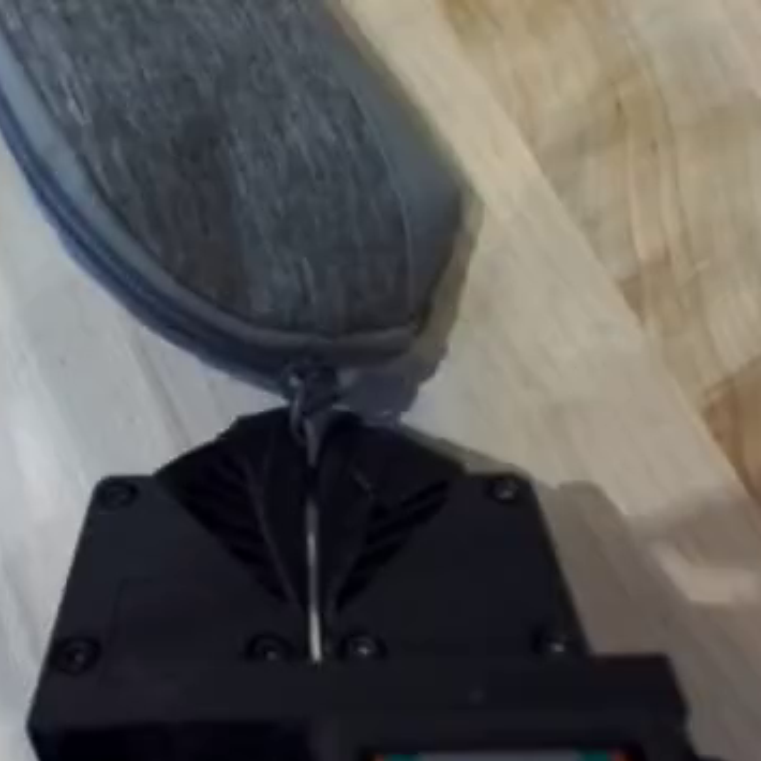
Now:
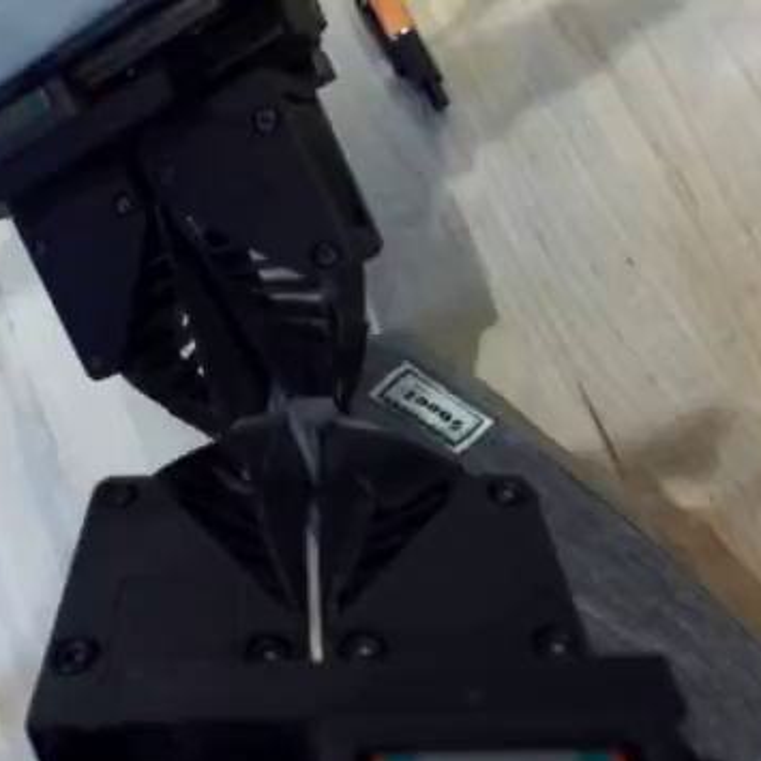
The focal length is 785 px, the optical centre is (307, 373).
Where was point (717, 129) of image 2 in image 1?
out of view
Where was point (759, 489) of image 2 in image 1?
out of view
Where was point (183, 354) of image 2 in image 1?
out of view
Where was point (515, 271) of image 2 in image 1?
out of view
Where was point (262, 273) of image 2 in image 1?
out of view
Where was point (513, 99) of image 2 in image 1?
out of view
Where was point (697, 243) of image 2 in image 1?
out of view
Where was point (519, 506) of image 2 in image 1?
on the gripper
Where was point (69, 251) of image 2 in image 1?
out of view
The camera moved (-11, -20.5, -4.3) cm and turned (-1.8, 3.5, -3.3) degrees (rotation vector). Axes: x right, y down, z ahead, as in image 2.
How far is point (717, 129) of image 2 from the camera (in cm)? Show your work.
In image 1: out of view, so can't triangulate
Depth by eye ≈ 26.1 cm
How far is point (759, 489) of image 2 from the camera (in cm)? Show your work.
In image 1: out of view, so can't triangulate
Depth by eye ≈ 25.2 cm
